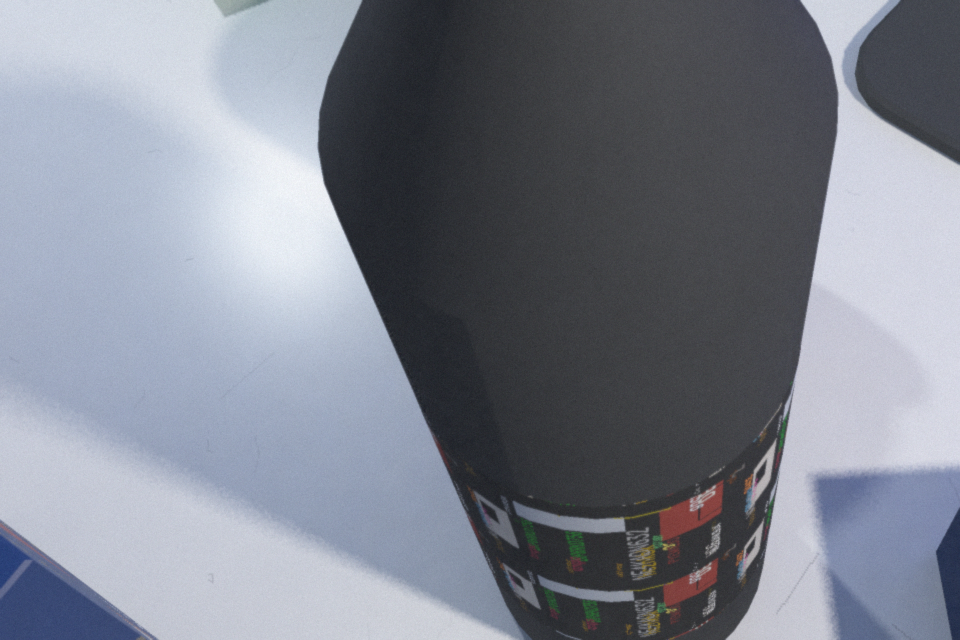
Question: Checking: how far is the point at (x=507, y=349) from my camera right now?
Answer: It's 20.9 cm away.

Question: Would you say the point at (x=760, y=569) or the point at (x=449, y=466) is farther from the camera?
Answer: The point at (x=760, y=569) is more distant.

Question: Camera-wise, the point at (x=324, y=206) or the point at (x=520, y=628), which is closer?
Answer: That's the point at (x=520, y=628).

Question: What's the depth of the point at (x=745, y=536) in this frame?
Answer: Looks like 32.5 cm.

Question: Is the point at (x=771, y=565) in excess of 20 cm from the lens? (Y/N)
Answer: Y

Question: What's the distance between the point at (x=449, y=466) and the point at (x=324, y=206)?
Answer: I'd say 22.3 cm.

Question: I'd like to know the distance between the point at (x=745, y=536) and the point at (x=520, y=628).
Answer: Straight line: 11.4 cm.

